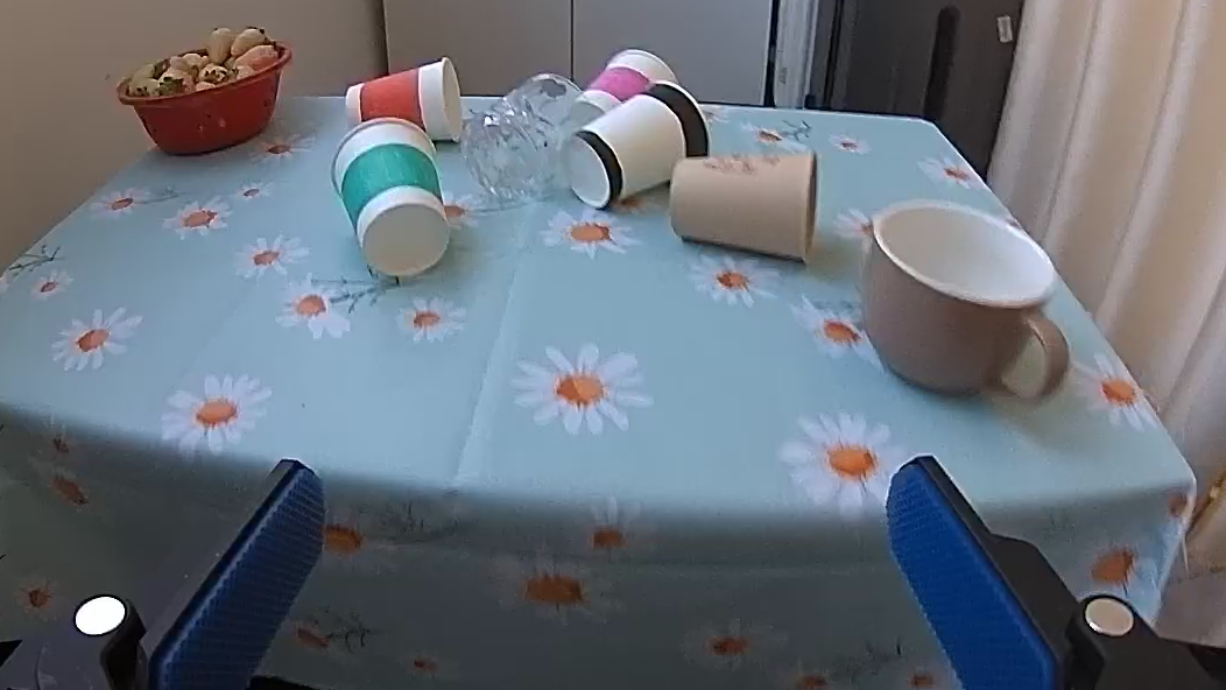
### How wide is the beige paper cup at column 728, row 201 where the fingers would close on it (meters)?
0.057 m

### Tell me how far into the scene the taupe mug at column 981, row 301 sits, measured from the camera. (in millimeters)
295 mm

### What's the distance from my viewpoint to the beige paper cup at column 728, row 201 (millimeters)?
438 mm

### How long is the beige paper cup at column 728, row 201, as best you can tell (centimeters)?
9.2 cm

